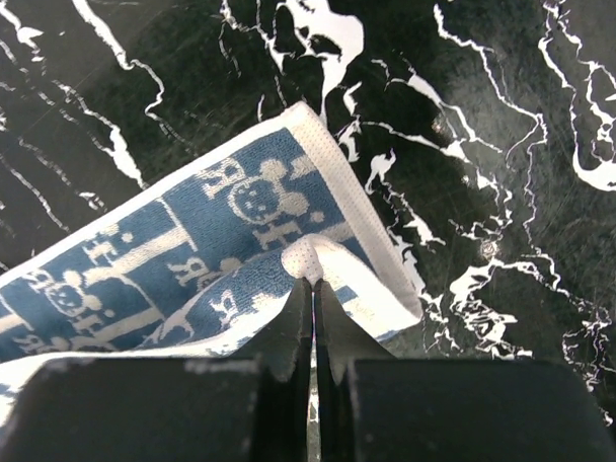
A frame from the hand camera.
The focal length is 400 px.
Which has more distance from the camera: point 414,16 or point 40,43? Probably point 40,43.
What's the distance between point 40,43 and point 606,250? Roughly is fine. My estimate is 293 millimeters.
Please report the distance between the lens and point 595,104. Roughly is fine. Point 595,104 sits about 159 millimeters away.
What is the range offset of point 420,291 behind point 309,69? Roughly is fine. It's 37 millimeters deeper.
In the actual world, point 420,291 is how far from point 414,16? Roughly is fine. I'd say 133 millimeters.
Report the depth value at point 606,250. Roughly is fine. 184 millimeters or so.
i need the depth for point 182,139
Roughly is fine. Somewhere near 204 millimeters.
